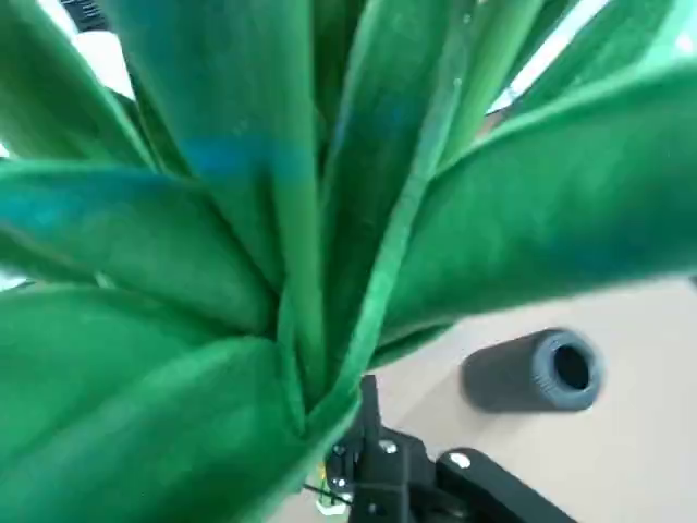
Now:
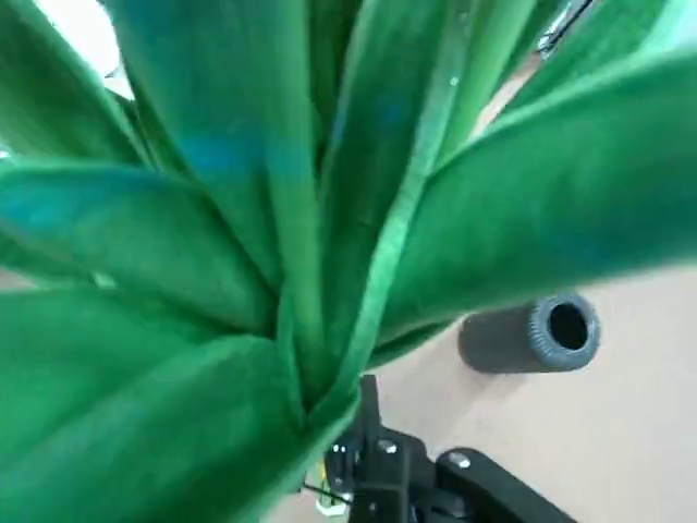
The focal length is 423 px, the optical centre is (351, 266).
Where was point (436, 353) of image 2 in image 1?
[440, 389]
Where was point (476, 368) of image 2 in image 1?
[480, 406]
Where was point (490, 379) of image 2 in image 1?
[493, 418]
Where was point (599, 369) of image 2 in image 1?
[601, 412]
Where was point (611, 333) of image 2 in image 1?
[614, 378]
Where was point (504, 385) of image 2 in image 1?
[507, 424]
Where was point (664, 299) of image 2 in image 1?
[664, 343]
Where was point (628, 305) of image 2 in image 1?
[629, 348]
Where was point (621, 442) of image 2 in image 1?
[624, 488]
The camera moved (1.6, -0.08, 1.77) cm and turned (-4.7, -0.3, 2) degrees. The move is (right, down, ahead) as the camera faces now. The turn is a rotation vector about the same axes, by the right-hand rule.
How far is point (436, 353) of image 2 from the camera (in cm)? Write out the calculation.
In image 1: (440, 389)
Lens distortion: small
Without the rotation = (440, 389) rotated by (4.7, 0.3, -2) degrees = (444, 349)
Shift in x = 444 - 436 = 8 px, too small to triangulate
Estimated depth ≈ 62.9 cm
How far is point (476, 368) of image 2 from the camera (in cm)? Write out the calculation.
In image 1: (480, 406)
Lens distortion: small
Without the rotation = (480, 406) rotated by (4.7, 0.3, -2) degrees = (484, 364)
Shift in x = 484 - 476 = 8 px, too small to triangulate
Estimated depth ≈ 61.3 cm
